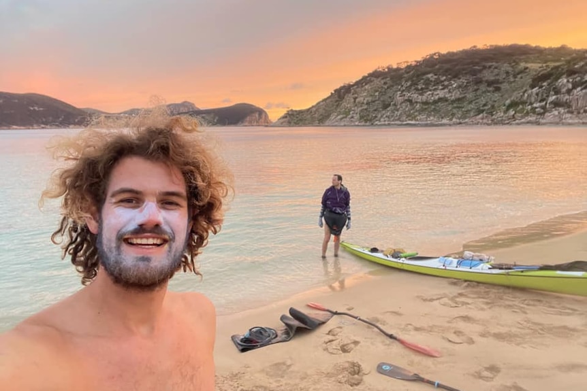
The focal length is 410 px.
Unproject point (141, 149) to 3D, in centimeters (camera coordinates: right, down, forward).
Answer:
(-86, -26, 232)

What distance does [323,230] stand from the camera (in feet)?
47.6

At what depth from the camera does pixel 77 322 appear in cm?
202

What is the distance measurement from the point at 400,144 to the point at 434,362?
62.7m

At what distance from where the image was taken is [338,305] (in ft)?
26.3

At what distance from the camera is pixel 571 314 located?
6.93m

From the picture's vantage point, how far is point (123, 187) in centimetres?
215

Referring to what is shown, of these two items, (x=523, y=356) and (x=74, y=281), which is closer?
(x=523, y=356)

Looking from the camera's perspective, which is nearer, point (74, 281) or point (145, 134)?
point (145, 134)

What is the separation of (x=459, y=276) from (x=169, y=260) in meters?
8.25

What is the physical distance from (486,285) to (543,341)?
8.32 ft

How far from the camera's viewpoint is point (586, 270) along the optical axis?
7750 millimetres

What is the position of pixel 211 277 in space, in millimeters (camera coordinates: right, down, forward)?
(-2023, 2032, 10109)

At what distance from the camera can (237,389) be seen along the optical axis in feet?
17.1

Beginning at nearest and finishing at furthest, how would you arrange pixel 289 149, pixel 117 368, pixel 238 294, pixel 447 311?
pixel 117 368
pixel 447 311
pixel 238 294
pixel 289 149

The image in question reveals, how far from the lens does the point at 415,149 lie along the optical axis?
5441 centimetres

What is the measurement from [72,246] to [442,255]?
10.4 meters

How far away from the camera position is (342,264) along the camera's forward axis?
35.8ft

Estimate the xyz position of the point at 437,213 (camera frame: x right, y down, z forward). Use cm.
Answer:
(584, 75, 1662)

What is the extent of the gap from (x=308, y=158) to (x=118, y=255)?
44.1 meters

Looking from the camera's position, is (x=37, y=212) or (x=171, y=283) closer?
(x=171, y=283)

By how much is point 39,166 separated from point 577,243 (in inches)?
1738

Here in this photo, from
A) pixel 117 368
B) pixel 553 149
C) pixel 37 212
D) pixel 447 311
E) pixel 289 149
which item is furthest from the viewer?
pixel 289 149
